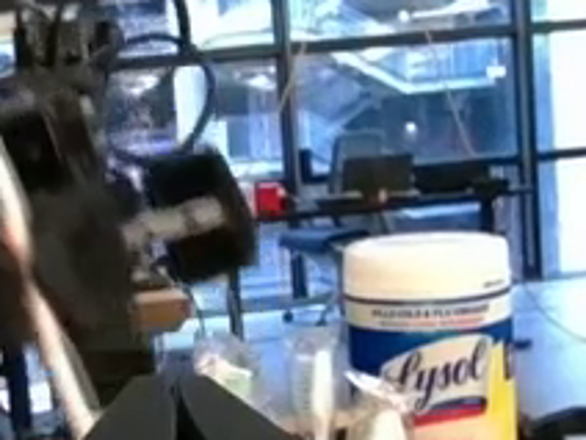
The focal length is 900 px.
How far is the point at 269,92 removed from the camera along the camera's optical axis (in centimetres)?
478.7

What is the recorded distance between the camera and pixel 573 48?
5210 mm

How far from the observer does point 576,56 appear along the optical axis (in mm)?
5213

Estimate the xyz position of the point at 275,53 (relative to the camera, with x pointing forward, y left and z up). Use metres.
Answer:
(4.786, 0.116, 0.850)

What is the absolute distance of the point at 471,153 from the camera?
5.074m

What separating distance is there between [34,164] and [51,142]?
0.013m

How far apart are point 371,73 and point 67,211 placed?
182.21 inches

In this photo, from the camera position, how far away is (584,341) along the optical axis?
4387 mm

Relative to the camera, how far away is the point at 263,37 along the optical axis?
4767 mm

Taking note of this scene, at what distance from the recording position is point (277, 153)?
481.7 cm

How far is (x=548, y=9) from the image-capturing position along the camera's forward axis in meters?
5.161

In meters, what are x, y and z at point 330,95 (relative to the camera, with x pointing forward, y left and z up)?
(4.877, -0.164, 0.641)

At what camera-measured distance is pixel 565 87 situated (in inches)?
204.89

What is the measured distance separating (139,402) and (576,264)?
5374mm

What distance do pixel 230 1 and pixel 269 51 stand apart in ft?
1.053

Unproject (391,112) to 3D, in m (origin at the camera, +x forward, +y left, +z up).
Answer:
(4.965, -0.477, 0.557)
